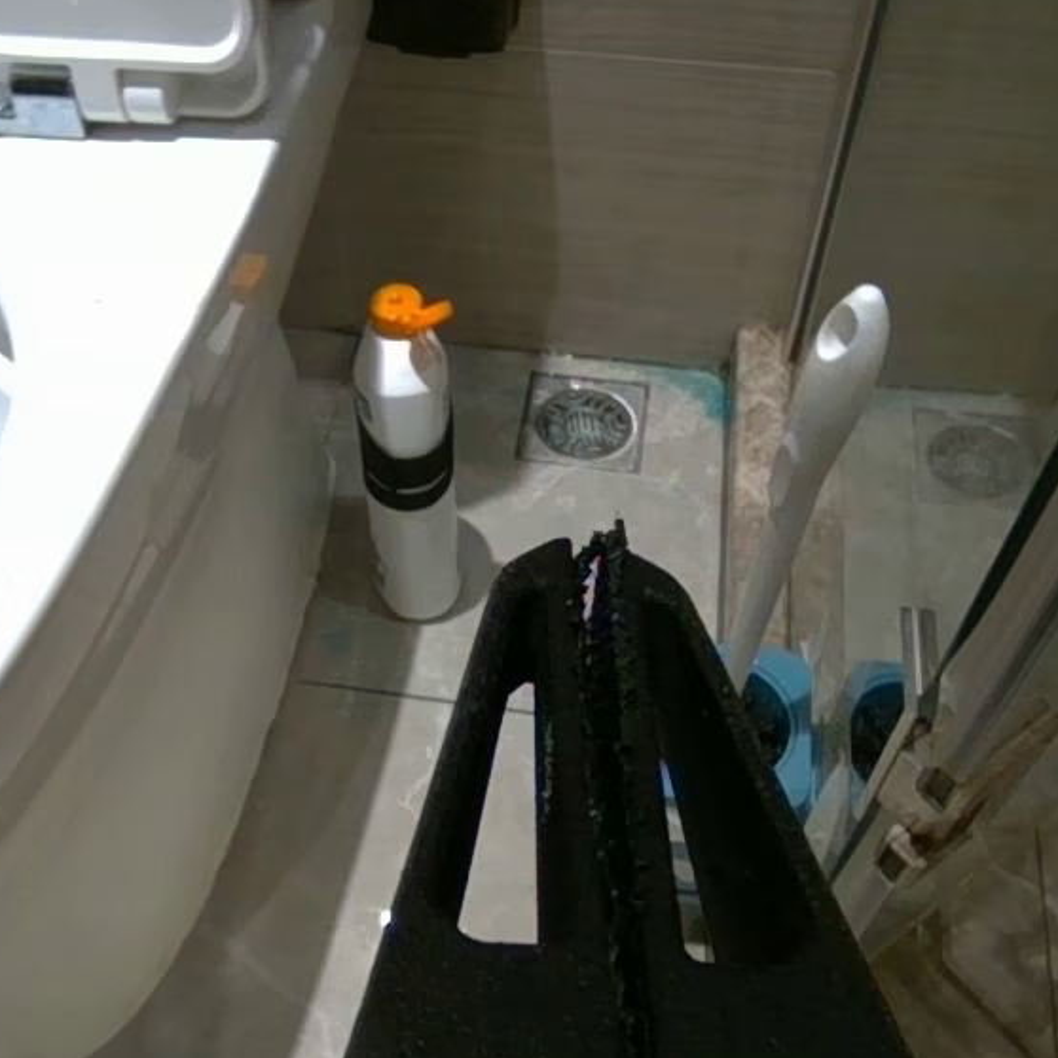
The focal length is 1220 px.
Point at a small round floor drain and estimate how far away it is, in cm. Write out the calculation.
Pixel: (579, 421)
Edges: (533, 423), (632, 423)
Apparent span = 632 − 533 = 99 px
True span ≈ 7.9 cm
Depth = focal length × true span ÷ apparent span = 1220 × 7.9 ÷ 99 = 97.4 cm
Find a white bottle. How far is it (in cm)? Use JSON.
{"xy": [402, 361], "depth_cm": 68.7}
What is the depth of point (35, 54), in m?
0.518
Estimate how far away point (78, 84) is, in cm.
52.6
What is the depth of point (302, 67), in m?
0.558
